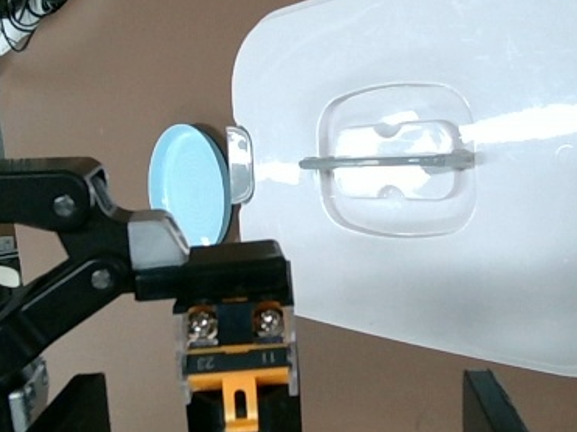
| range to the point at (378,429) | 62.3 cm |
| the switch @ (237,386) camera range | 14.0 cm |
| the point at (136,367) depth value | 98.0 cm |
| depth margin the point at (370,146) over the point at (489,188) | 6.1 cm |
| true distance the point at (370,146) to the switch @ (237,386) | 28.0 cm |
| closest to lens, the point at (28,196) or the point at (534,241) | the point at (28,196) |
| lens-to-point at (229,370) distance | 13.9 cm |
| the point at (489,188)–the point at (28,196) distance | 26.7 cm |
